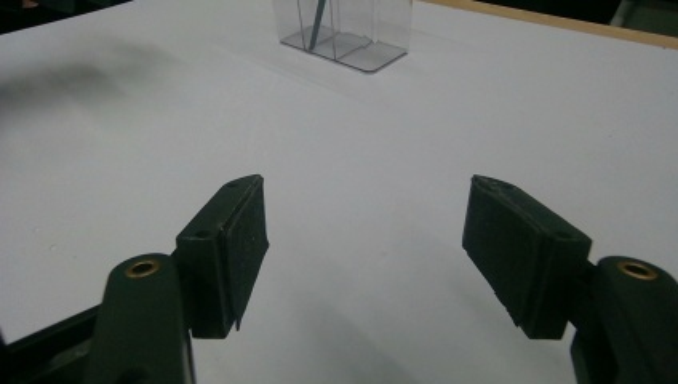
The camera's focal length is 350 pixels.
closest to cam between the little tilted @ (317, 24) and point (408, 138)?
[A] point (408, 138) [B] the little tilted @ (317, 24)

A

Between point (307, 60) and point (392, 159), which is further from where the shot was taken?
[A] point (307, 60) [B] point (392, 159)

A

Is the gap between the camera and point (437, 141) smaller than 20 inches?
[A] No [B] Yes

B

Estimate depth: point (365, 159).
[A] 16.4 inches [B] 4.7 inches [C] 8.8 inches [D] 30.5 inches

C

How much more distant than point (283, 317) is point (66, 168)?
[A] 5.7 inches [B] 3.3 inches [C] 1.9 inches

B

